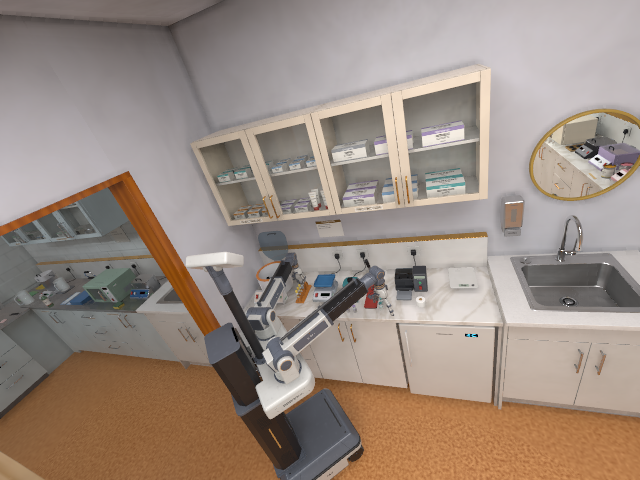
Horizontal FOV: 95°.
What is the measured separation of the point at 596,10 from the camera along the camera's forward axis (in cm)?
129.6

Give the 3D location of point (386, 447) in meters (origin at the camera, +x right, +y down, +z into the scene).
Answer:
(0.463, 1.444, 2.026)

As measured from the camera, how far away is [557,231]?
185.1cm

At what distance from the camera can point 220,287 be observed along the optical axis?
133.4 centimetres

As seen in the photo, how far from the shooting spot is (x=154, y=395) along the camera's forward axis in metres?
2.933

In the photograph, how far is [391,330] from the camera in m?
1.953

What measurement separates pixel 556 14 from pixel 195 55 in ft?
6.498

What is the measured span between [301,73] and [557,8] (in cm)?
127.5

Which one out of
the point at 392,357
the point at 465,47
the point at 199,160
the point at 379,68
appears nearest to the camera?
the point at 465,47

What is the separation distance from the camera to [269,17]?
65.39 inches

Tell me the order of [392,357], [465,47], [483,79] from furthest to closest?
[392,357]
[465,47]
[483,79]

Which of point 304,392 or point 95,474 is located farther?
point 95,474

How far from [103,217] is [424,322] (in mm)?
2889

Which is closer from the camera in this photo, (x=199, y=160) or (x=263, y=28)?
(x=263, y=28)

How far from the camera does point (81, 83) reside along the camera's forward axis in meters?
1.355

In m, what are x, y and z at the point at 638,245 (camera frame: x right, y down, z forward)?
(1.928, 0.033, 1.763)

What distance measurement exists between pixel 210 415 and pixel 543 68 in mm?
3383

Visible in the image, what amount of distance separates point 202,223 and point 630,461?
2940mm

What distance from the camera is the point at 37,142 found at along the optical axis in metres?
1.188

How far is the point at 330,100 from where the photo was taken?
1809 mm

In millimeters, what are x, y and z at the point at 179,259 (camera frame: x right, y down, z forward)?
(-864, 120, 1790)

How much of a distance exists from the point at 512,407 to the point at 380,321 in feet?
3.780

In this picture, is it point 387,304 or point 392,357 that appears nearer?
point 387,304
